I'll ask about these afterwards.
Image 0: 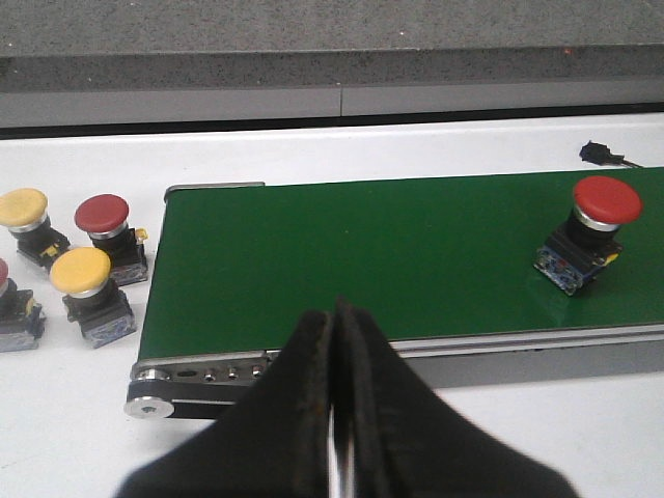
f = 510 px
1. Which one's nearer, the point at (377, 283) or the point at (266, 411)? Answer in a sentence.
The nearer to the camera, of the point at (377, 283) and the point at (266, 411), is the point at (266, 411).
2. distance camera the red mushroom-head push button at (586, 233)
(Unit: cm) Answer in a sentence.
The range from the camera to the red mushroom-head push button at (586, 233) is 31.9 centimeters.
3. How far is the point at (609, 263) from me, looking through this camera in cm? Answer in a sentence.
From the lens, the point at (609, 263) is about 36.1 centimeters away.
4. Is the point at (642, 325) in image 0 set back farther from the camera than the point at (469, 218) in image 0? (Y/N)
N
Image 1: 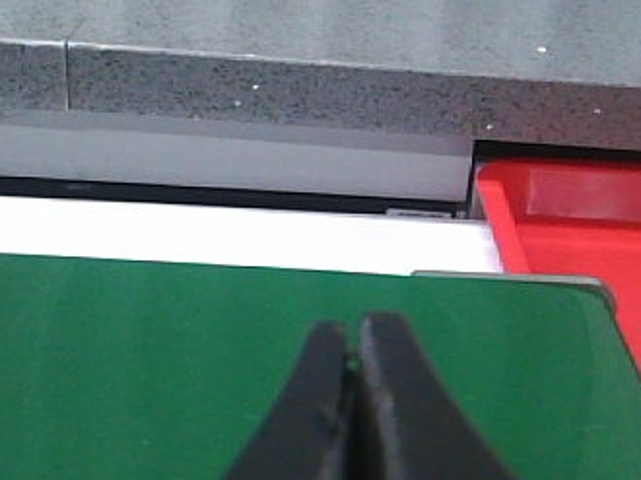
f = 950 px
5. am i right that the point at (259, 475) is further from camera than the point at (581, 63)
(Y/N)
N
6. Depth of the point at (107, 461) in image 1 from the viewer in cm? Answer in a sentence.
Relative to the camera, the point at (107, 461) in image 1 sits at a depth of 27.6 centimeters.
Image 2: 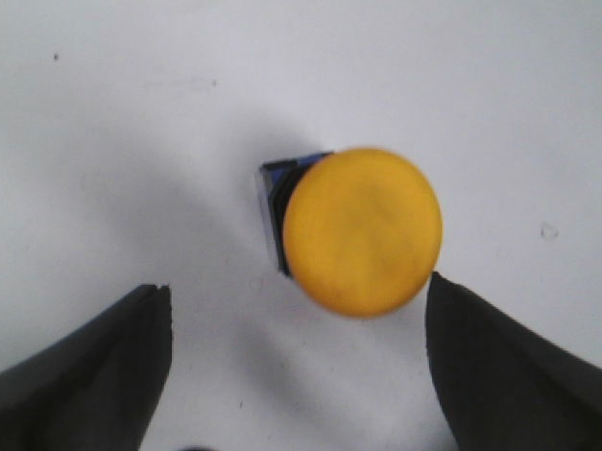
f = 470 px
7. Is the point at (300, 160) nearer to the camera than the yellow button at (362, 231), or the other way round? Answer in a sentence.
Comparing the yellow button at (362, 231) and the point at (300, 160), the smaller distance from the camera belongs to the yellow button at (362, 231).
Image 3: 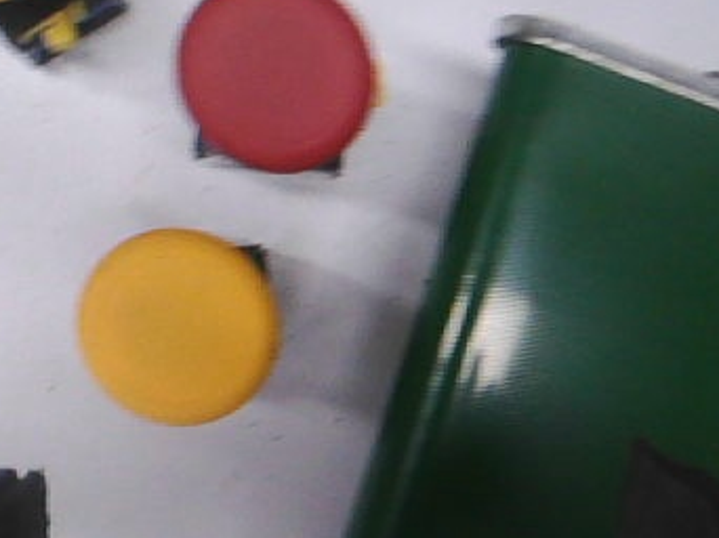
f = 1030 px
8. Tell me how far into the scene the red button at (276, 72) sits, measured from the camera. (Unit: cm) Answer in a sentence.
The red button at (276, 72) lies at roughly 19.5 centimeters from the camera.
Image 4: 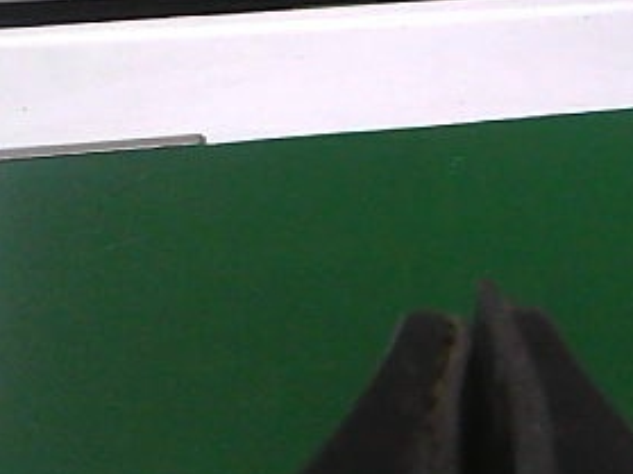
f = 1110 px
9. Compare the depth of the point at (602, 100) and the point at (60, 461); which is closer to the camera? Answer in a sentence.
Weighing the point at (602, 100) against the point at (60, 461) for camera distance, the nearer is the point at (60, 461).
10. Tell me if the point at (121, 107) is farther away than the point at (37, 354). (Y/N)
Y
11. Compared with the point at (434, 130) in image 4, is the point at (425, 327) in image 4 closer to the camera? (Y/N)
Y
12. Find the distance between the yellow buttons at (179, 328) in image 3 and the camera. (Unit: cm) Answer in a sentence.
Measured from the camera, the yellow buttons at (179, 328) in image 3 is 19.4 centimeters away.
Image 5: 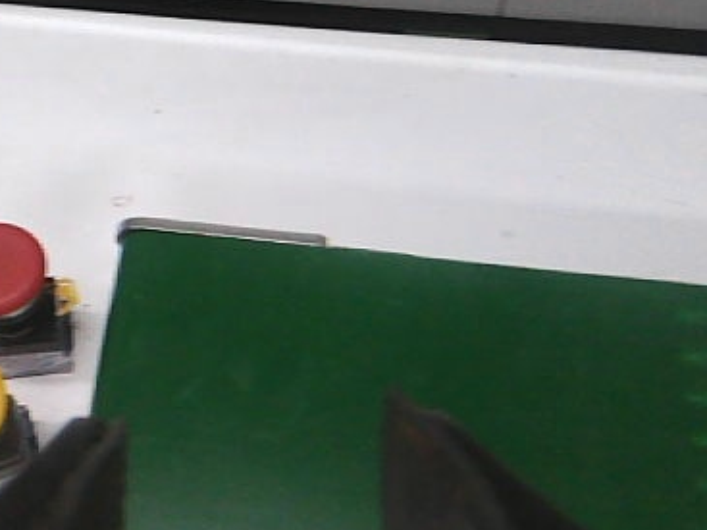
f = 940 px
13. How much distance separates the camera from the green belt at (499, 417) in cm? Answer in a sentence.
The camera is separated from the green belt at (499, 417) by 33.2 centimeters.
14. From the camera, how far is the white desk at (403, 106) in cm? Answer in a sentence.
The camera sees the white desk at (403, 106) at a depth of 47.8 centimeters.
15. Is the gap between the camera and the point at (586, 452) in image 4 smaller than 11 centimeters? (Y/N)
Y
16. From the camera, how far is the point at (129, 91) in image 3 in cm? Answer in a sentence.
Looking through the camera, the point at (129, 91) in image 3 is about 26.5 centimeters away.
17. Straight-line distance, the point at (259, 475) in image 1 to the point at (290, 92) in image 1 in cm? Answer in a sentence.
Measured in 3D, the distance from the point at (259, 475) in image 1 to the point at (290, 92) in image 1 is 43.2 centimeters.
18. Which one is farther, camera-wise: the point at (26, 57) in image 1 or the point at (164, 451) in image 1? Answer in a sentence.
As for the point at (26, 57) in image 1 and the point at (164, 451) in image 1, the farther away is the point at (26, 57) in image 1.
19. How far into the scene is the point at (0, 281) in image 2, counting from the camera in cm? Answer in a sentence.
The point at (0, 281) in image 2 has a depth from the camera of 15.9 centimeters.
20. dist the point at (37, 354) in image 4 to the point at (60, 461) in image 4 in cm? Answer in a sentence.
A straight line from the point at (37, 354) in image 4 to the point at (60, 461) in image 4 would be 3.8 centimeters long.
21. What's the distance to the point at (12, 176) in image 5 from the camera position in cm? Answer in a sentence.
The distance from the camera to the point at (12, 176) in image 5 is 43.7 centimeters.
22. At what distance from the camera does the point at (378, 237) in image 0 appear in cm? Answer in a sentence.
The image puts the point at (378, 237) in image 0 at a depth of 37.7 centimeters.
